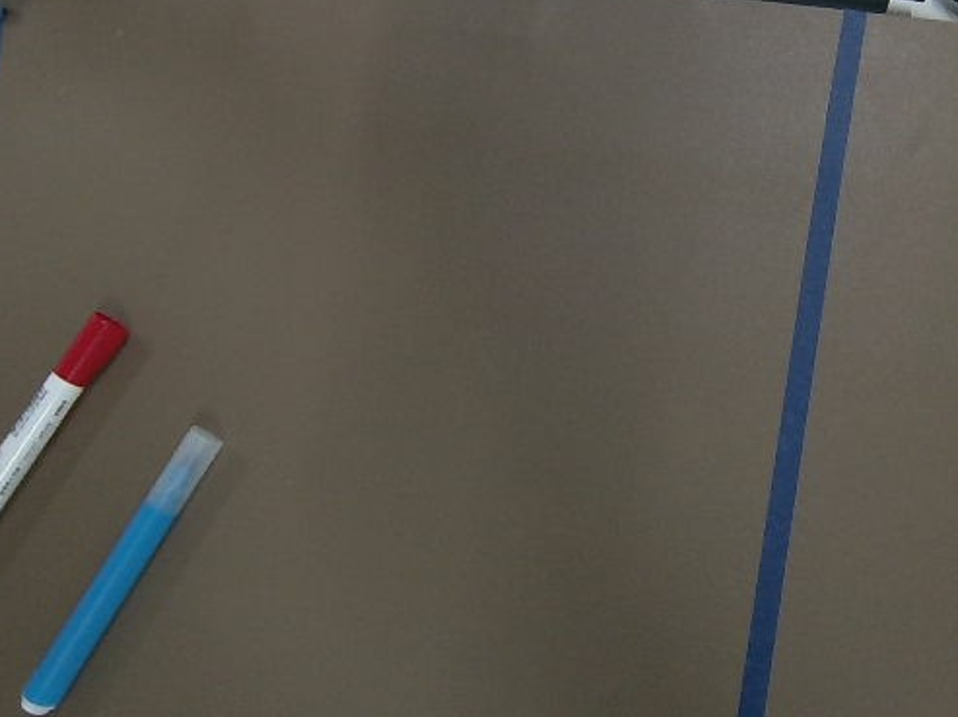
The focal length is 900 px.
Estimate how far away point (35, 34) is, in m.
0.437
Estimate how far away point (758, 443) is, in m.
0.367
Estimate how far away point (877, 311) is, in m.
0.371
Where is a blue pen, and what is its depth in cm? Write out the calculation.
Pixel: (170, 492)
Edges: (31, 714), (208, 433)
Size in the image = sqrt((208 - 31)**2 + (714 - 433)**2) = 332 px
True size ~ 13.4 cm
Depth = focal length * true size / size in the image = 900 * 13.4 / 332 = 36.3 cm
